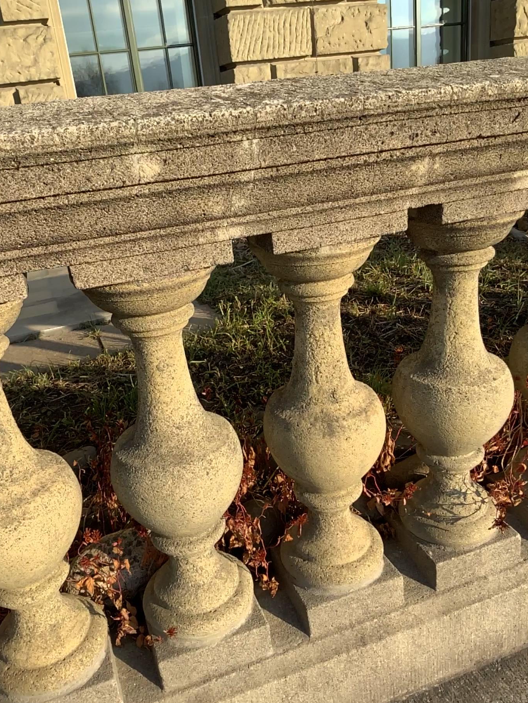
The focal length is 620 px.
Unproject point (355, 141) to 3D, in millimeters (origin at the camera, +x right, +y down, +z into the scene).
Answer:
(105, -241, 710)

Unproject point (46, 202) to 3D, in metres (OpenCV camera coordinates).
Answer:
(-0.23, -0.15, 0.64)

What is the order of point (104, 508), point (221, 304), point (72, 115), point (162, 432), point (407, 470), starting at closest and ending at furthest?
point (72, 115) → point (162, 432) → point (104, 508) → point (407, 470) → point (221, 304)

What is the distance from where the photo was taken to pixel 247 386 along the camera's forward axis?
5.77 feet

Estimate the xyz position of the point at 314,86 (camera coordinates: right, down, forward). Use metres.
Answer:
(0.06, -0.30, 0.69)

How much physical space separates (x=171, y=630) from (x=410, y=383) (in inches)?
22.4

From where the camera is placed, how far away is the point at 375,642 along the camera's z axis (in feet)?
3.63

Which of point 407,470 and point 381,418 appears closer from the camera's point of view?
point 381,418

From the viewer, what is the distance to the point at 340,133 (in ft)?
2.29

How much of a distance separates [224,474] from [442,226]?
50cm

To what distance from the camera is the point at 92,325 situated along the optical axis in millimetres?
2358

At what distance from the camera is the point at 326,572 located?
1.09 metres

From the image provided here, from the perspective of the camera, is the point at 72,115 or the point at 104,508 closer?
the point at 72,115

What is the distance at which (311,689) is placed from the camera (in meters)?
1.07

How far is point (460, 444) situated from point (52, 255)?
2.45 feet

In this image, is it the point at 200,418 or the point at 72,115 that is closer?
the point at 72,115

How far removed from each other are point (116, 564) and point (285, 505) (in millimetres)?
337

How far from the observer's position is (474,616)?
3.83 feet

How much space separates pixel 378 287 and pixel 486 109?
57.3 inches

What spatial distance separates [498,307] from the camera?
207 cm

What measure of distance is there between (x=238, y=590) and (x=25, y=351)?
146cm

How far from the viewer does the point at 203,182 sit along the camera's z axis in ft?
2.26

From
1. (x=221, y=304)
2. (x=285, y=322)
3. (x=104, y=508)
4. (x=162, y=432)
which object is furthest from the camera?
(x=221, y=304)
